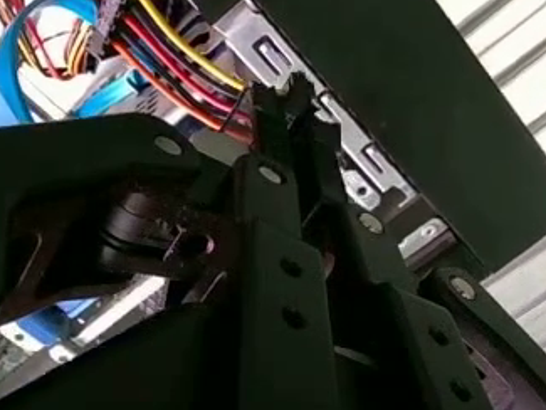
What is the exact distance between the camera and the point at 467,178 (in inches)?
7.94

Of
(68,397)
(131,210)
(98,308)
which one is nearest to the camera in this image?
(68,397)

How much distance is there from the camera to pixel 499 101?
7.48 inches

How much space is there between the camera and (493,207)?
0.681ft

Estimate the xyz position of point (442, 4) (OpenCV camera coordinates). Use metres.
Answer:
(0.089, -0.106, 0.350)

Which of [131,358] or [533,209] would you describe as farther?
[533,209]

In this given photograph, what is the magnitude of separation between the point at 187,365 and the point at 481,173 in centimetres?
14.5

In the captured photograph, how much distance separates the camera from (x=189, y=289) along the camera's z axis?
11.0 centimetres

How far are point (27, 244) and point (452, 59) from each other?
0.430ft

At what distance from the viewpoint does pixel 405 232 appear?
21.5cm

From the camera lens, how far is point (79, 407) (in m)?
0.067

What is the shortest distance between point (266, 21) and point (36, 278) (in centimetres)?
10.4

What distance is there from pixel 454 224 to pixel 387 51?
6.2 cm

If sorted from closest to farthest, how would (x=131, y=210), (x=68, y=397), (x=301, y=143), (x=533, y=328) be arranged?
1. (x=68, y=397)
2. (x=131, y=210)
3. (x=301, y=143)
4. (x=533, y=328)

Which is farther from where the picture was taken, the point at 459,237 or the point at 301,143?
the point at 459,237

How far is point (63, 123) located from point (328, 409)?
2.29 inches

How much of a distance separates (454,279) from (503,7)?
0.902 ft

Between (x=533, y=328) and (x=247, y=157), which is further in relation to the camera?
(x=533, y=328)

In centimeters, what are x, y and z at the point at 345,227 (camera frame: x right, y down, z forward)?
(1.3, 0.4, 12.4)

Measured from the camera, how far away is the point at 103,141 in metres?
0.102

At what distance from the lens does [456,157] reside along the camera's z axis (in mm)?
197

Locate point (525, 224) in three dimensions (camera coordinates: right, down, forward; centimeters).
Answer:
(7.9, 0.6, 21.2)

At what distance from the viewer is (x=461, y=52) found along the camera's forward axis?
0.594 feet
